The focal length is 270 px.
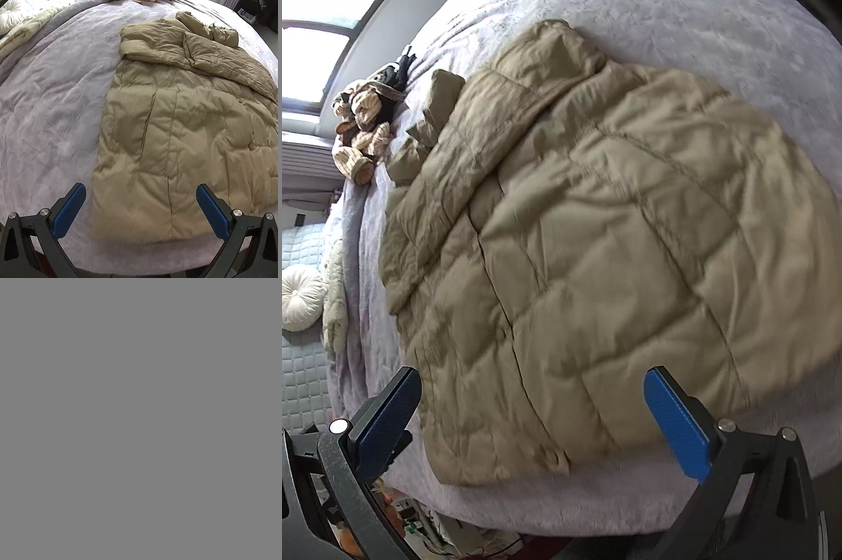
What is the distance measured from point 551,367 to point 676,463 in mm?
131

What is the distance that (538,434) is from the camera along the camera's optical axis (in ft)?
0.656

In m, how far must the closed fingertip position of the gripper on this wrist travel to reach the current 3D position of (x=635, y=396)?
0.081

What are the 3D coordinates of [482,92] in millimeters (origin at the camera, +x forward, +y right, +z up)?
(271, -94, 247)

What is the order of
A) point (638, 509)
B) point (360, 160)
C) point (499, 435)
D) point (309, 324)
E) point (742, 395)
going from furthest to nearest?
point (309, 324)
point (360, 160)
point (499, 435)
point (638, 509)
point (742, 395)

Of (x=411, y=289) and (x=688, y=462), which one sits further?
(x=411, y=289)

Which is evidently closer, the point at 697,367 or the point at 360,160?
the point at 697,367

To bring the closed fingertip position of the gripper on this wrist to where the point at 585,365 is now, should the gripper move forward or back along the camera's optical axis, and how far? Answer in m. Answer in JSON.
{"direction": "forward", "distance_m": 0.058}

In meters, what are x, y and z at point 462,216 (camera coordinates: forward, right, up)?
(0.316, -0.125, 0.082)

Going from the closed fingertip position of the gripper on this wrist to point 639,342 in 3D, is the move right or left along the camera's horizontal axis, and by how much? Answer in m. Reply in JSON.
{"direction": "right", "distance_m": 0.065}

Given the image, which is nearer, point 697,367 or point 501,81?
point 697,367

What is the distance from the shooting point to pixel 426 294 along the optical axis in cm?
36.7

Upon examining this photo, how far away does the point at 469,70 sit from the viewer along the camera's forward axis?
15.71 inches

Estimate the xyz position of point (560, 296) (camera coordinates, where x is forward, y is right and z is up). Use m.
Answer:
(0.205, -0.001, -0.012)

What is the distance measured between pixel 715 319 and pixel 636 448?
0.389ft

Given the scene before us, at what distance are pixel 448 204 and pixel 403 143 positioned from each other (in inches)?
10.63

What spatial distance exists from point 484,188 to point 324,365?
1359 millimetres

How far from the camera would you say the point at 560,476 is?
0.211m

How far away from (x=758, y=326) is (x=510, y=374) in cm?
20.1

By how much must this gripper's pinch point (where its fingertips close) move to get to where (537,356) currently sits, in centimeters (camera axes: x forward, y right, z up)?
(8.3, -0.6, -1.9)

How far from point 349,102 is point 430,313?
3.403 feet

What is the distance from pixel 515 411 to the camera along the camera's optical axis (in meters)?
0.216

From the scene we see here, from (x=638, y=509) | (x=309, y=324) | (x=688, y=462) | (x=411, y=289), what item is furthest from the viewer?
(x=309, y=324)

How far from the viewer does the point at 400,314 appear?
16.58 inches

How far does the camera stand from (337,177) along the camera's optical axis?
1411 millimetres

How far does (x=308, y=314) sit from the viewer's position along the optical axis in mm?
871

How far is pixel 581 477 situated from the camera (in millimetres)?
198
